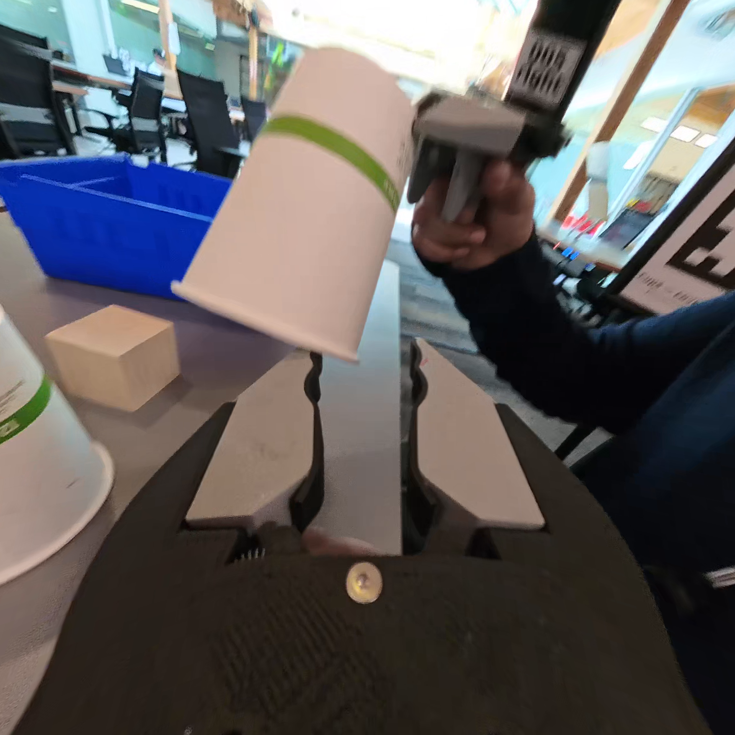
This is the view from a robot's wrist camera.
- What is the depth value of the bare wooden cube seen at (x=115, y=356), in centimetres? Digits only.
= 20.0
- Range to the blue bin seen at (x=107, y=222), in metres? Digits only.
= 0.298
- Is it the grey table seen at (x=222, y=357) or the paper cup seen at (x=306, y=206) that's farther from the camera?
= grey table
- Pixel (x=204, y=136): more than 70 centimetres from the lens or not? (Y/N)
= Y
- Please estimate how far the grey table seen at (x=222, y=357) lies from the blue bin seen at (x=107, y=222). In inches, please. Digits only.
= 6.7
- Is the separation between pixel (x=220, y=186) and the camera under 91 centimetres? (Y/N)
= Y
